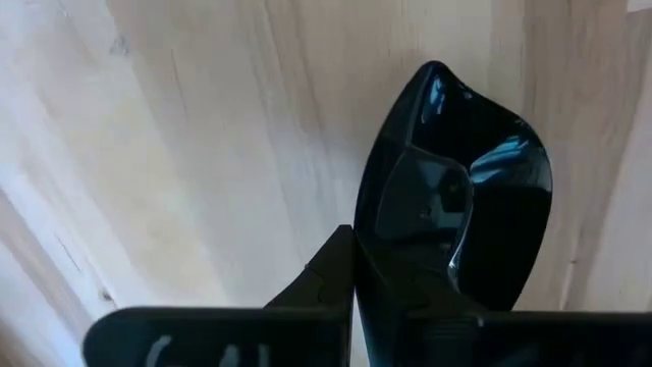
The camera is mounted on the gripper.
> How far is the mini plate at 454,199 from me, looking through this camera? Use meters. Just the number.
0.121
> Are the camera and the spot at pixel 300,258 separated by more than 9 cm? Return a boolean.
True
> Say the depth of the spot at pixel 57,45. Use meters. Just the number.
0.127
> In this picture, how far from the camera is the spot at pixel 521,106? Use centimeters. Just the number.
12.9
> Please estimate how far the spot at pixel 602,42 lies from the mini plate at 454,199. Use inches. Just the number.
3.0
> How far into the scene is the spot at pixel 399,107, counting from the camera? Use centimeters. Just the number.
11.9
